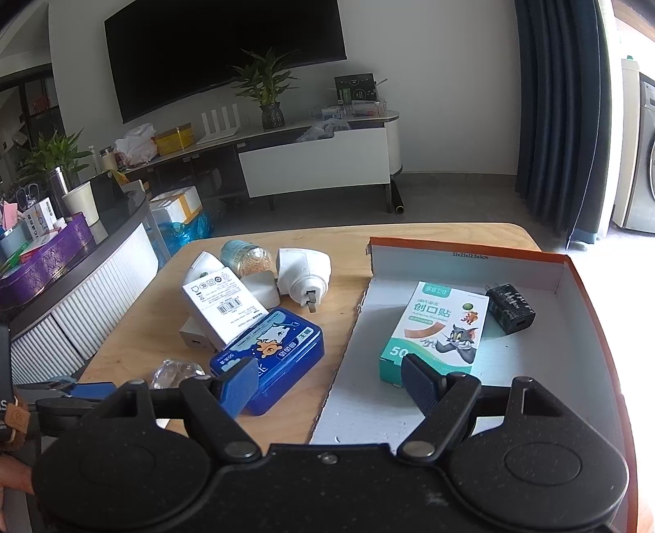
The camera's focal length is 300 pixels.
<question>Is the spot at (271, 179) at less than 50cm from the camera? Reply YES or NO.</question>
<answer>NO</answer>
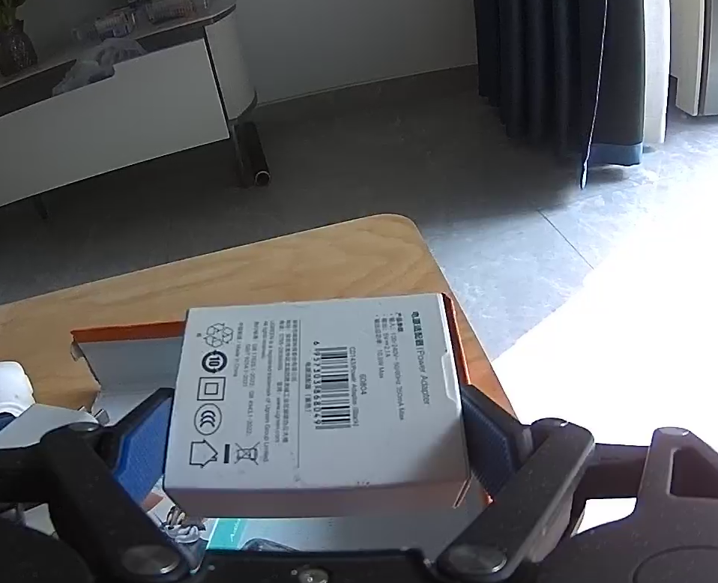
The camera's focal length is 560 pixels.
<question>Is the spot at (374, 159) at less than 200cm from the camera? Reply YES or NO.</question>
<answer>YES</answer>
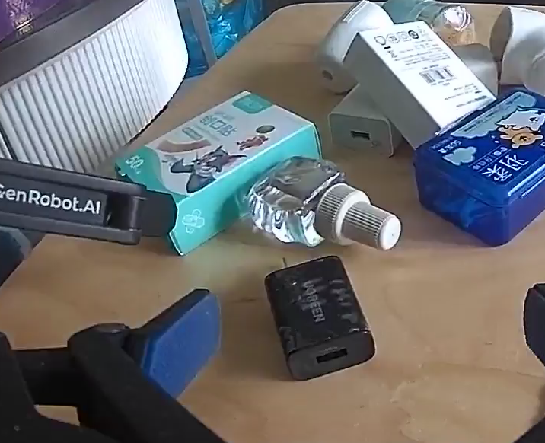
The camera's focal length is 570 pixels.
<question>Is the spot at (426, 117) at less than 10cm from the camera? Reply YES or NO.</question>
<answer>NO</answer>
